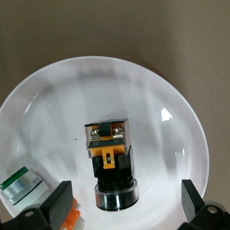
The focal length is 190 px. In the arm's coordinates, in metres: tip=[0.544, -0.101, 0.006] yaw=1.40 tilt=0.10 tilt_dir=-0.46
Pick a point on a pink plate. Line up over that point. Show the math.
Pink plate: pixel (142, 96)
Going straight down, the gripper lands at: (126, 183)
Error right in the image: about 0.014 m
Error up in the image: about 0.077 m
Image right, in the arm's axes = (cos(yaw), sin(yaw)) = (cos(1.40), sin(1.40)) = (0.170, 0.985)
Image up, in the arm's axes = (-sin(yaw), cos(yaw)) = (-0.985, 0.170)
Move = error right * image right + error up * image up = 0.014 * (0.170, 0.985) + 0.077 * (-0.985, 0.170) = (-0.073, 0.027) m
Target = tip + move = (0.544, -0.101) + (-0.073, 0.027) = (0.471, -0.074) m
Distance to move = sqrt((-0.073)^2 + 0.027^2) = 0.078 m
Lined up before the move (within 0.02 m)? 0.078 >= 0.02, so no
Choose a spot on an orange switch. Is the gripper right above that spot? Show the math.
Orange switch: pixel (110, 160)
Going straight down, the gripper lands at: (126, 183)
Error right in the image: about -0.010 m
Error up in the image: about 0.033 m
Image right, in the arm's axes = (cos(yaw), sin(yaw)) = (cos(1.40), sin(1.40)) = (0.170, 0.985)
Image up, in the arm's axes = (-sin(yaw), cos(yaw)) = (-0.985, 0.170)
Move = error right * image right + error up * image up = -0.010 * (0.170, 0.985) + 0.033 * (-0.985, 0.170) = (-0.034, -0.004) m
Target = tip + move = (0.544, -0.101) + (-0.034, -0.004) = (0.510, -0.105) m
Distance to move = sqrt((-0.034)^2 + (-0.004)^2) = 0.034 m
Lined up (within 0.02 m)? 0.034 >= 0.02, so no
